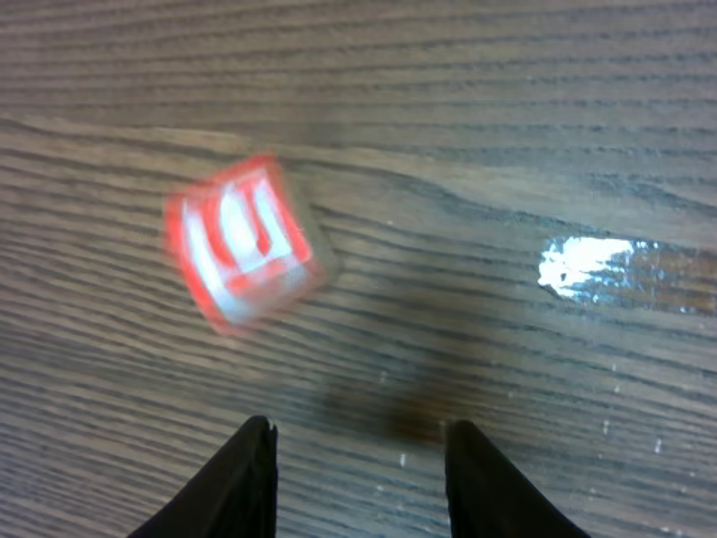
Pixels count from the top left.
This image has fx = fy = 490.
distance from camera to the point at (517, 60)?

Looking through the camera, the point at (517, 60) is about 13.9 centimetres away.

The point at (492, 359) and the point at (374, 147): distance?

A straight line from the point at (492, 359) to the point at (374, 147) would be 7.0 centimetres long.

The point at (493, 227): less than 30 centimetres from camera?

Yep

